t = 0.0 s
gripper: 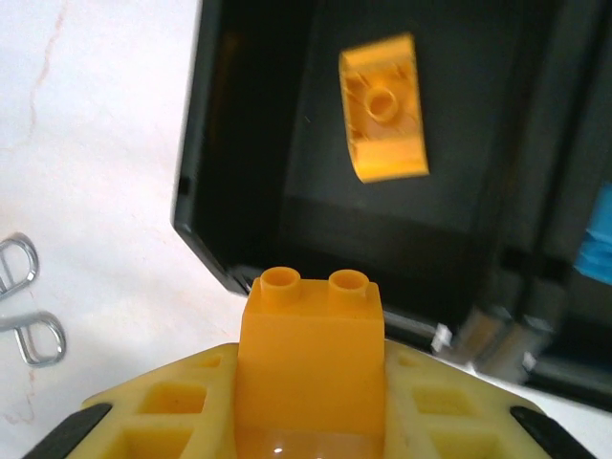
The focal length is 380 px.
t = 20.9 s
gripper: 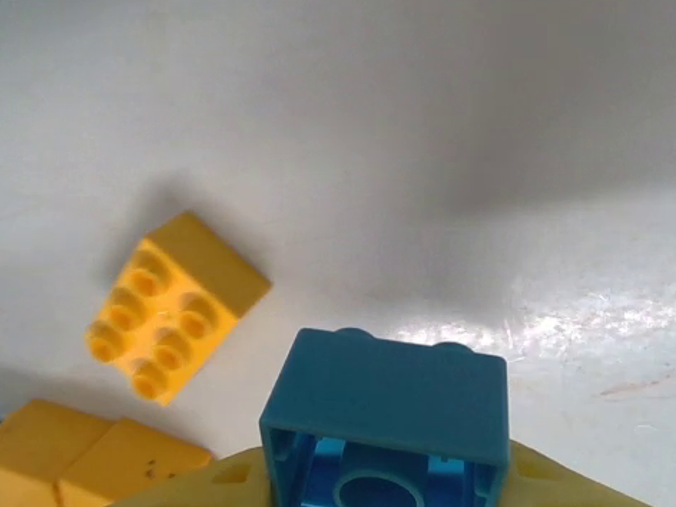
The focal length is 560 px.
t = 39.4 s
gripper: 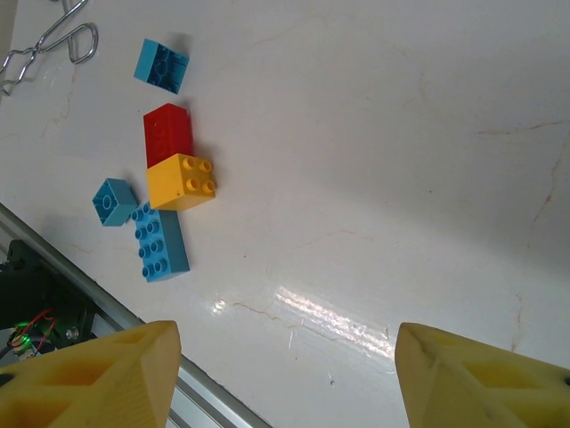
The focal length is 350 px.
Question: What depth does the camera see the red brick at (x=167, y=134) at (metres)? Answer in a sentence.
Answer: From the lens, the red brick at (x=167, y=134) is about 0.273 meters away.

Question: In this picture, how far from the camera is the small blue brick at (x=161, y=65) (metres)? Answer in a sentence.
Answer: The small blue brick at (x=161, y=65) lies at roughly 0.285 meters from the camera.

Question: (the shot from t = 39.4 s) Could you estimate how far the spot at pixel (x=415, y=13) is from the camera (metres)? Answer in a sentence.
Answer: From the lens, the spot at pixel (x=415, y=13) is about 0.196 meters away.

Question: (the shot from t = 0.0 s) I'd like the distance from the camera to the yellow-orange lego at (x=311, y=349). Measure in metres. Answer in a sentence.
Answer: The yellow-orange lego at (x=311, y=349) is at a depth of 0.075 meters.

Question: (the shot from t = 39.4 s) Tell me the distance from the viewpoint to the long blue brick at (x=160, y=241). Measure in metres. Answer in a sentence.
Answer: The range from the camera to the long blue brick at (x=160, y=241) is 0.277 meters.

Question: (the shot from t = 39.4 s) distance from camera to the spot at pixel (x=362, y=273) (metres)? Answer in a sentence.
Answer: The scene depth at the spot at pixel (x=362, y=273) is 0.207 meters.

